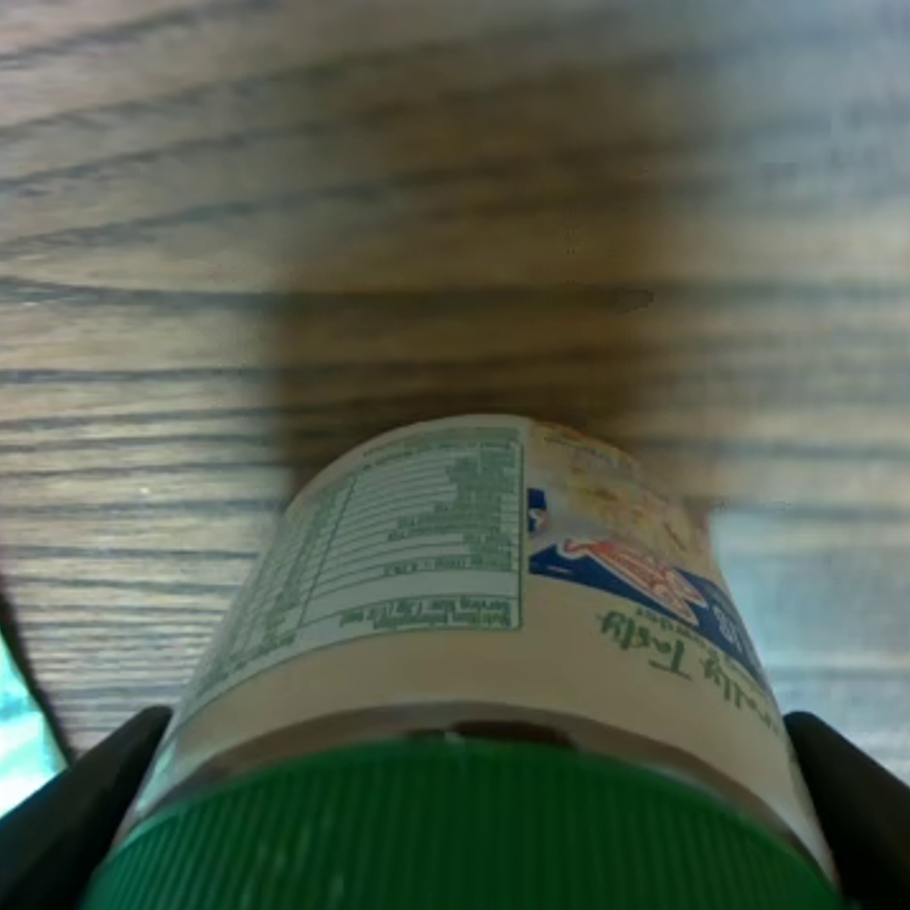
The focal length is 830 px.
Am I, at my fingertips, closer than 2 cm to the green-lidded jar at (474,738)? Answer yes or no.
No.
